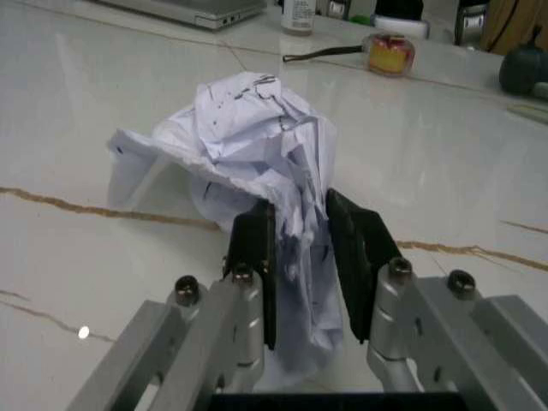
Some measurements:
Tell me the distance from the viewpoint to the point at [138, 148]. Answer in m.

0.159m.

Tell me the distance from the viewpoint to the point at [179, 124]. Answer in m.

0.162m.

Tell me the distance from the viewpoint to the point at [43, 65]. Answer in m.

0.275m.

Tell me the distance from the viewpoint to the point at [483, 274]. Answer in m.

0.145m.

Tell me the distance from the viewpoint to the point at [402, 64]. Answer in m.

0.329m.

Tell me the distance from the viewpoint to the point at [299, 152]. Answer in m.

0.143m.

